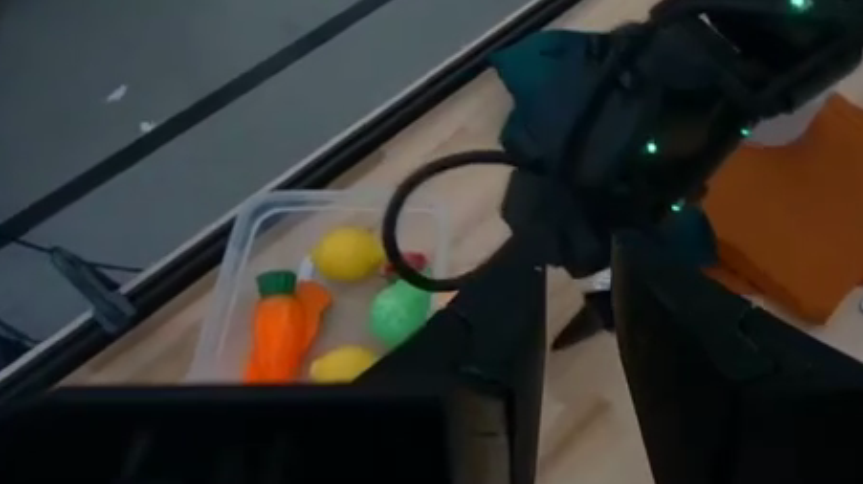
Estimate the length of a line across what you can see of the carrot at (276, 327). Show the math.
Real size ≈ 4.3 cm
Edges: (253, 324), (309, 332)
Size in pixels = √((309 − 253)² + (332 − 324)²) = 57 px
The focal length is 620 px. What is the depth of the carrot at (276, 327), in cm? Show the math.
Depth = focal length × real size / size in pixels = 620 × 4.3 / 57 = 46.8 cm
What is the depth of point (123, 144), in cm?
170.7
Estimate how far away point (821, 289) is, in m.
0.492
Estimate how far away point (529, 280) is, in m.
0.083
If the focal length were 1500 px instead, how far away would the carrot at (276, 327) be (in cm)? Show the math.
Depth = focal length × real size / size in pixels = 1500 × 4.3 / 57 = 113.2 cm
